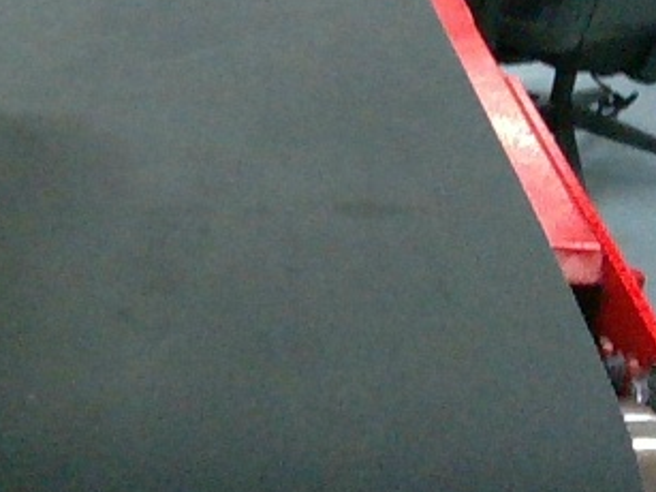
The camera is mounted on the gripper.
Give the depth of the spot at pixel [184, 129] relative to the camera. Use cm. 58.1
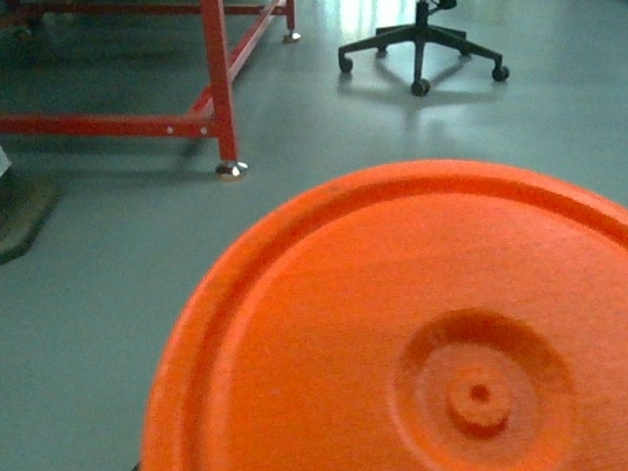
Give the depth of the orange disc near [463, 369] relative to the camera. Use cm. 8.6
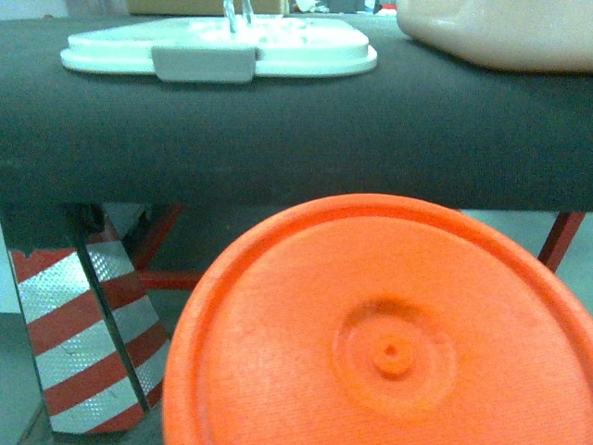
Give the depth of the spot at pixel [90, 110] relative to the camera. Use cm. 20.1
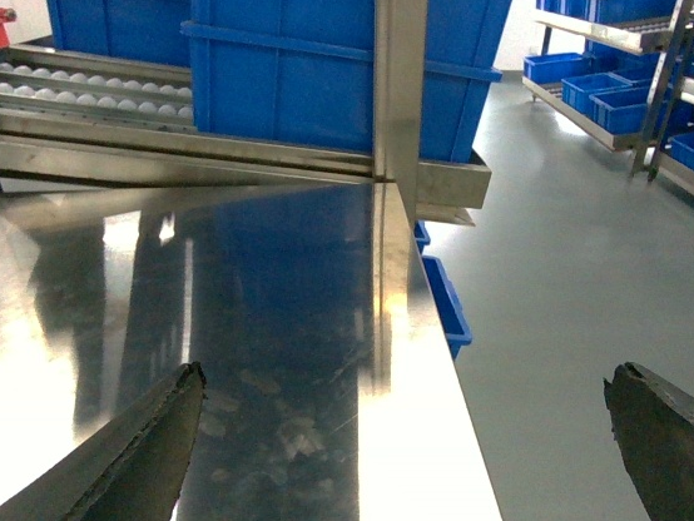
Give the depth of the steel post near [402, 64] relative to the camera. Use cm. 67.3
